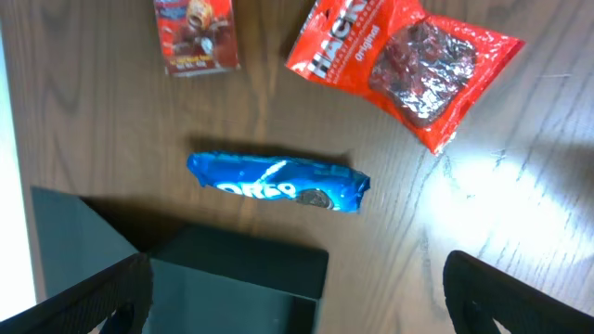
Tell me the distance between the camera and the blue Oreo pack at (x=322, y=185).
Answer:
28.3 cm
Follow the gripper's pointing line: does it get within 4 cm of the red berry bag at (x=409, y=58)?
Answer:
nope
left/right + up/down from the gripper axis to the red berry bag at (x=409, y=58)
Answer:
right: 9.4 cm, then up: 4.9 cm
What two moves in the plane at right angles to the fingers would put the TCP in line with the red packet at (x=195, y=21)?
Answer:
left: 8.9 cm, then up: 7.7 cm
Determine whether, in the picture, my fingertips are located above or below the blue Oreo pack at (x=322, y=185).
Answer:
below
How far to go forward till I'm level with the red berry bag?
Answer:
19.1 cm
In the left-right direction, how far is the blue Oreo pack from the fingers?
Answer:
right: 2.5 cm
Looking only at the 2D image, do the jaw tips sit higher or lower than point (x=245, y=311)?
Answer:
higher
